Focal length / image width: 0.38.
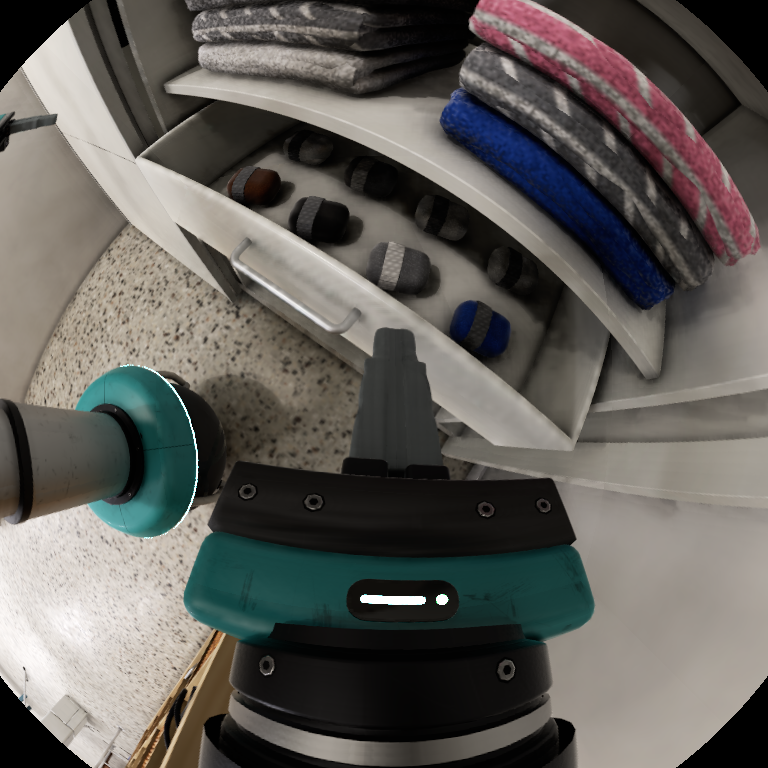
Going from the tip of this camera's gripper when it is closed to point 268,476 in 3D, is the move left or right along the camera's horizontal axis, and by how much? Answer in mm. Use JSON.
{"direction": "left", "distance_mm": 32}

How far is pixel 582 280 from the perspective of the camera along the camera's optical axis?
18.3cm

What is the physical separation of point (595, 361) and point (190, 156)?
64.3 cm

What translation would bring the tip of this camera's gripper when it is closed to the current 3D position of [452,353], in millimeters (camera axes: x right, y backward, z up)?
(51, -70, 1)

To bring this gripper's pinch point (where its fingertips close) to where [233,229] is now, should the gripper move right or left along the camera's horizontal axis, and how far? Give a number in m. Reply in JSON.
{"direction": "left", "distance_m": 0.174}

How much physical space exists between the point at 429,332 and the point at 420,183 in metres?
0.382

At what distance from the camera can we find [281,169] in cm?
39.8

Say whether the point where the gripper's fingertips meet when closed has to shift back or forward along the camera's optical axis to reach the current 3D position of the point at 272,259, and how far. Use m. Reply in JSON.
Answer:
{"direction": "forward", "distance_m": 0.116}

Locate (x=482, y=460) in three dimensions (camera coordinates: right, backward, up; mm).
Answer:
(221, -611, -171)

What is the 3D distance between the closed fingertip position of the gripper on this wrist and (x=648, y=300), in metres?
0.228

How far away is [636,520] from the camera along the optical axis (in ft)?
0.956

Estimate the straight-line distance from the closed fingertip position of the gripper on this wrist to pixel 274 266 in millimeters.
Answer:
215

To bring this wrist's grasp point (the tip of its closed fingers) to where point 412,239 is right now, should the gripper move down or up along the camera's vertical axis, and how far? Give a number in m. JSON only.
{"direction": "up", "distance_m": 0.201}

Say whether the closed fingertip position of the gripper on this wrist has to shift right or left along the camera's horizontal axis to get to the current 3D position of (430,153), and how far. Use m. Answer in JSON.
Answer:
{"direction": "right", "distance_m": 0.031}

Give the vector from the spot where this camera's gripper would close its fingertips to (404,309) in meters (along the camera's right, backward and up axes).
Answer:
(0.011, -0.065, 0.036)

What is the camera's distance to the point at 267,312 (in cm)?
85.0

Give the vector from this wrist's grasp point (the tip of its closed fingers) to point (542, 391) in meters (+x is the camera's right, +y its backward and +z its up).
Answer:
(0.206, -0.183, -0.035)

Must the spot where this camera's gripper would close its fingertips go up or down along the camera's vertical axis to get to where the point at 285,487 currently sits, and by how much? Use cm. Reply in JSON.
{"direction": "down", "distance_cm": 4.7}

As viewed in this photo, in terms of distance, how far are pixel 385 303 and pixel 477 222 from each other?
0.348 m

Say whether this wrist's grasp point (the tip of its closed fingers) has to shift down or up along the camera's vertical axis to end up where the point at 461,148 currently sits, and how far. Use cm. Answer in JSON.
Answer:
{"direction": "up", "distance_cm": 17.5}
